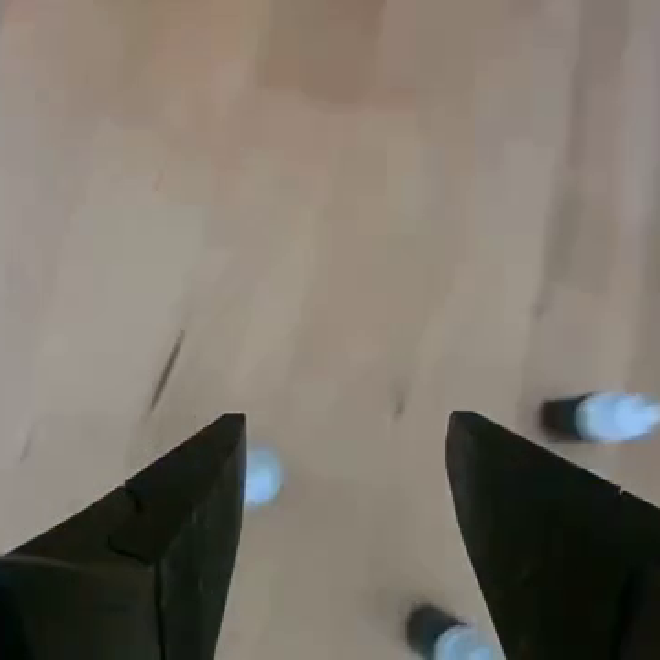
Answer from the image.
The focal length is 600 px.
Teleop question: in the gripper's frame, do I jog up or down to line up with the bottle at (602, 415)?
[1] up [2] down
2
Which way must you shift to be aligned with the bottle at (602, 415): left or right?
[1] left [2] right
2
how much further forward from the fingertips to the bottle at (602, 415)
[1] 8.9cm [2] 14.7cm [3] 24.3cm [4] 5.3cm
1
